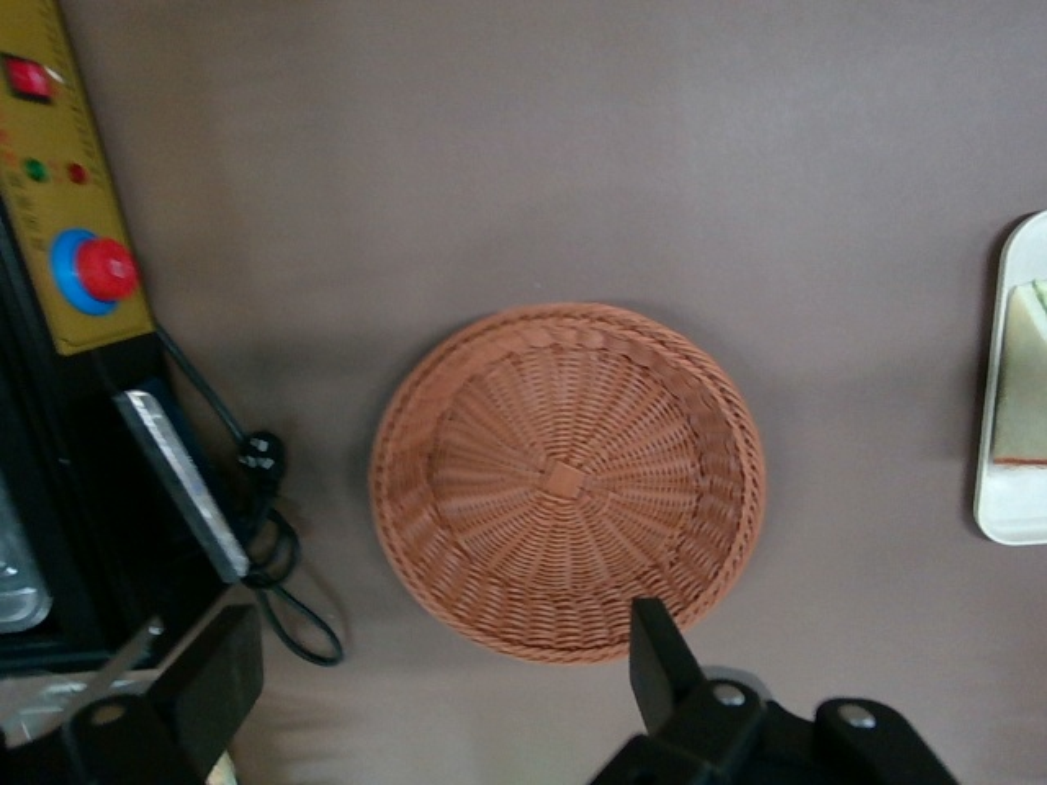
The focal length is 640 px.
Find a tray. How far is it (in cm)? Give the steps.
Position in the image: (997, 493)
Opposite edges: (1009, 237), (1009, 545)
Apparent size = 545 - 237 = 308 px
True size ≈ 24.6 cm
Distance from the camera = focal length × true size / apparent size = 640 × 24.6 / 308 = 51.1 cm
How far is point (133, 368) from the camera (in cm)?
46.4
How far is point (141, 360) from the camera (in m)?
0.473
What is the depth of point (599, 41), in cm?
43.0
